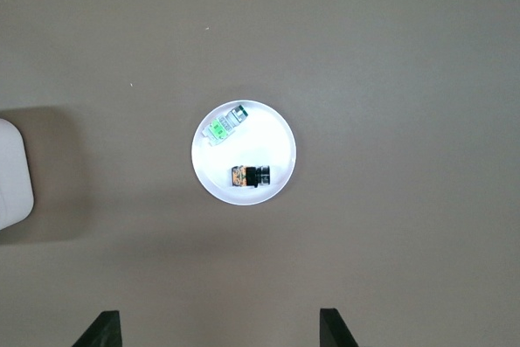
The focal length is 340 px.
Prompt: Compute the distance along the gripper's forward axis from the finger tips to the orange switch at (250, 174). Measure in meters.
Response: About 0.441 m.

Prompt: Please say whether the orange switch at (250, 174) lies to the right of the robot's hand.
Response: Yep.

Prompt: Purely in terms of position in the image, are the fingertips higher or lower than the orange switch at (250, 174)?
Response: Lower.

